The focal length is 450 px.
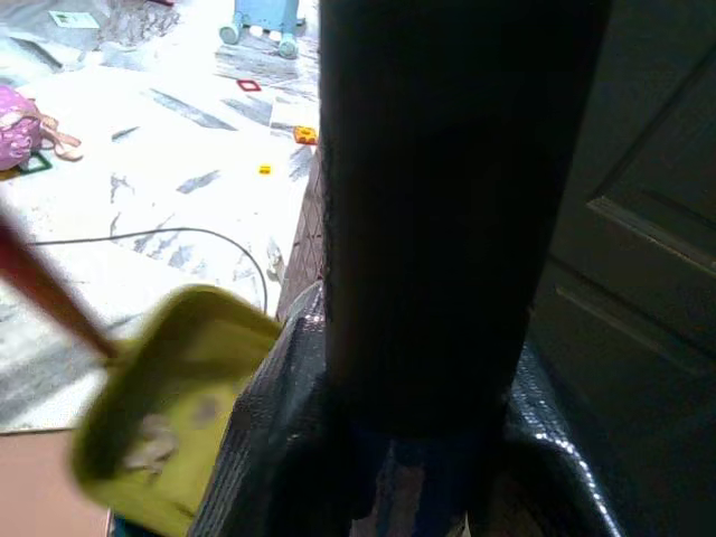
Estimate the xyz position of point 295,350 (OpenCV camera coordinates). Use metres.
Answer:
(-0.009, 0.012, 0.064)

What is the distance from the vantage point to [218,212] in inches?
46.68

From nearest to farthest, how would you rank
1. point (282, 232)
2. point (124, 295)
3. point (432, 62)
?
point (432, 62)
point (124, 295)
point (282, 232)

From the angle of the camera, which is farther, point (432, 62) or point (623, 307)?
point (623, 307)

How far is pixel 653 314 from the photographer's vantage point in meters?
0.493

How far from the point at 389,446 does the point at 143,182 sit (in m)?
1.282

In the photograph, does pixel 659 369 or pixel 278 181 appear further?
pixel 278 181

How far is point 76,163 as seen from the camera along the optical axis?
3.833 feet

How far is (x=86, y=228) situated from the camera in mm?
1039

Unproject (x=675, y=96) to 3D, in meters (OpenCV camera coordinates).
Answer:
(0.269, -0.141, 0.385)

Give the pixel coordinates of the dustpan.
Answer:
(169, 415)

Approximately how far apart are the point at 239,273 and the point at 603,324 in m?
0.777

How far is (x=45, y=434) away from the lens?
75.3 cm

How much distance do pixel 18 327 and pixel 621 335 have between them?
0.998m

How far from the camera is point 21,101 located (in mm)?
1103

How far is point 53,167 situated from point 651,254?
1.281 meters

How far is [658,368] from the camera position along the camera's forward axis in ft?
1.714

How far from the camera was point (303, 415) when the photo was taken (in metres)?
0.056
